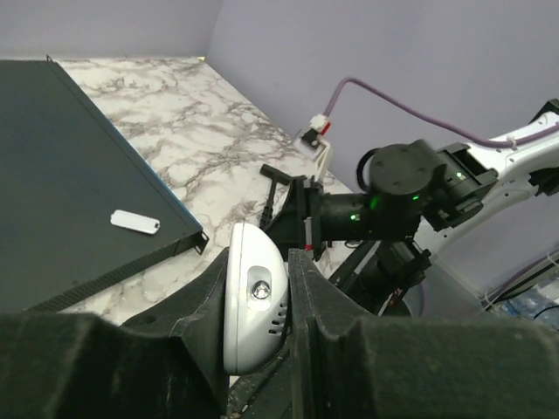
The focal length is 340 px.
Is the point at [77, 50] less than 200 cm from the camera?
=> yes
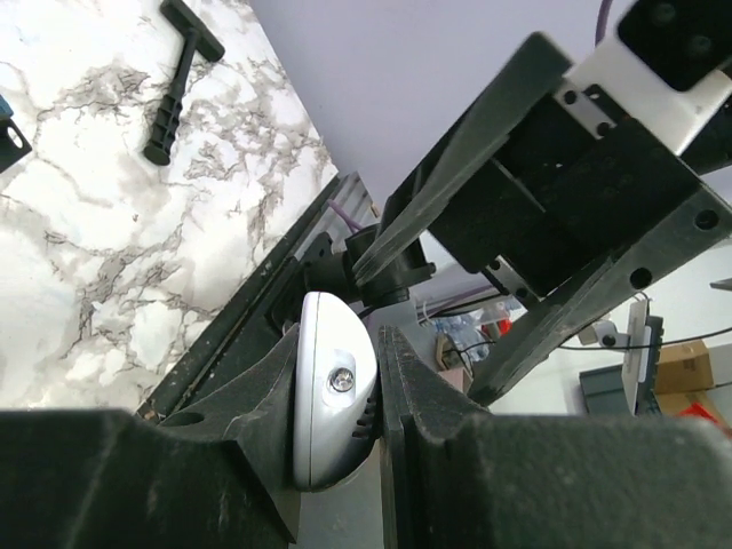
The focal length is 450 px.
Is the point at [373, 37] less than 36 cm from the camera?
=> no
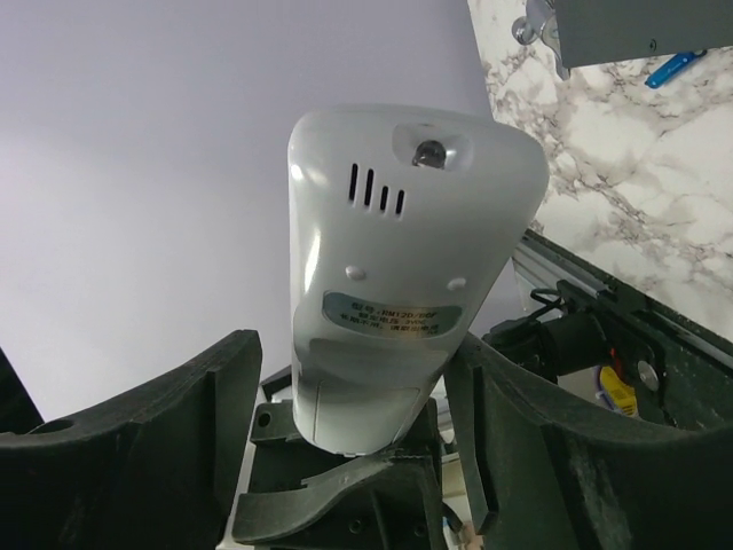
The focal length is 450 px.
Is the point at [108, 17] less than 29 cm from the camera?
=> no
